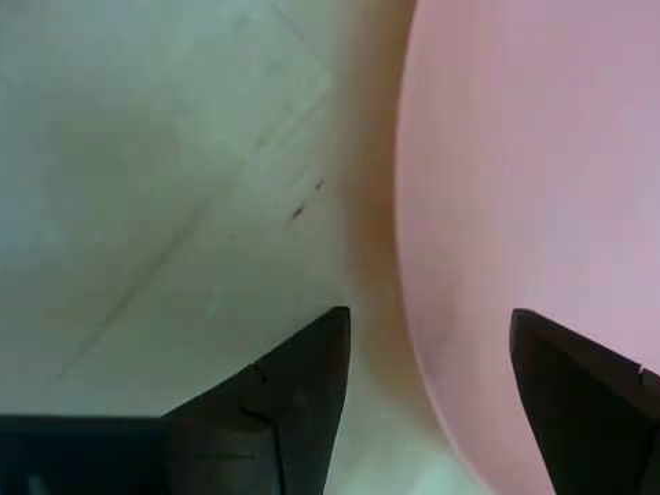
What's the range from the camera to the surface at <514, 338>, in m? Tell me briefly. From where the picture was taken, the surface at <514, 338> is about 0.096 metres away.
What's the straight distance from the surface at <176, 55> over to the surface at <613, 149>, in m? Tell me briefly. The surface at <176, 55> and the surface at <613, 149> sit about 0.135 metres from each other.
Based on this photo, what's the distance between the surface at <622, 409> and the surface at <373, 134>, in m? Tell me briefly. The distance separating the surface at <622, 409> and the surface at <373, 134> is roughly 0.080 metres.
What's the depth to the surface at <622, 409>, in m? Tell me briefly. The camera is separated from the surface at <622, 409> by 0.058 metres.
